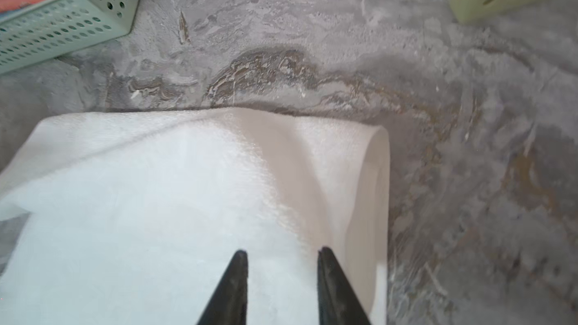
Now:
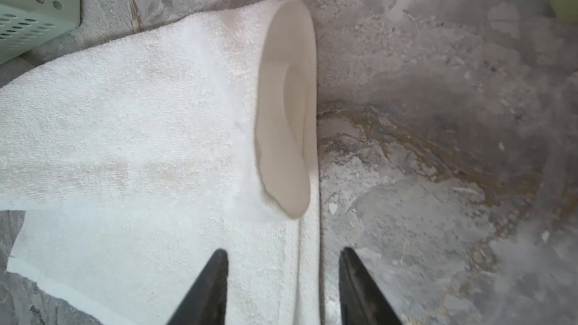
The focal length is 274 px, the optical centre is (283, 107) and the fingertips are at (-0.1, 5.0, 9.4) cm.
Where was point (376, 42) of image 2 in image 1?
[361, 38]
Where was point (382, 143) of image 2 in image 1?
[365, 94]
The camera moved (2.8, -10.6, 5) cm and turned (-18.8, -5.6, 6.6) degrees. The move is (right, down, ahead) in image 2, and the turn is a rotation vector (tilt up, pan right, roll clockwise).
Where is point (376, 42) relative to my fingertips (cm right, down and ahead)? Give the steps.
Match in image 1: (361, 38)
Lens distortion: small
Corrected for the turn = (361, 38) rotated by (18.8, 5.6, -6.6) degrees = (391, -88)
Parallax in y = -88 - 42 = -130 px
Pixels from centre = -88 - 107 = -195 px
Depth = (focal length * move down - pixels from centre * move ahead) / parallax = (274 * (-10.6) - (-195) * 5) / (-130) = (-2904.4 - (-975)) / (-130) = -1929.4 / (-130) = 14.8 cm
Right of the camera ≈ 5.0 cm
Down from the camera ≈ -3.3 cm
From the fingertips = (right, down, depth) - fingertips = (5.0, -3.3, 14.8) - (-0.1, 5.0, 9.4) = (5.1, -8.3, 5.4) cm
Between the fingers? no
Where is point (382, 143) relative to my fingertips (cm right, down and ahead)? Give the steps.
Match in image 1: (365, 94)
Lens distortion: small
Corrected for the turn = (365, 94) rotated by (18.8, 5.6, -6.6) degrees = (396, -16)
Parallax in y = -16 - 143 = -159 px
Pixels from centre = -16 - 107 = -123 px
Depth = (focal length * move down - pixels from centre * move ahead) / parallax = (274 * (-10.6) - (-123) * 5) / (-159) = (-2904.4 - (-615)) / (-159) = -2289.4 / (-159) = 14.4 cm
Right of the camera = (x - centre x) * depth / focal length = (382 - 283) * 14.4 / 274 = 5.2 cm
Down from the camera = (y - centre y) * depth / focal length = (143 - 107) * 14.4 / 274 = 1.9 cm
From the fingertips = (right, down, depth) - fingertips = (5.2, 1.9, 14.4) - (-0.1, 5.0, 9.4) = (5.3, -3.1, 5.0) cm
Between the fingers? no
